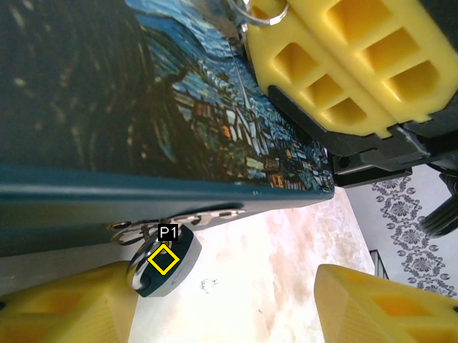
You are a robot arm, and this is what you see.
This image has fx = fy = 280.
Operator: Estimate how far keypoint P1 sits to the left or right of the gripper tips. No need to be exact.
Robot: 0.02 m to the left
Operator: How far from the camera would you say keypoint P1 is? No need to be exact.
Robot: 0.09 m
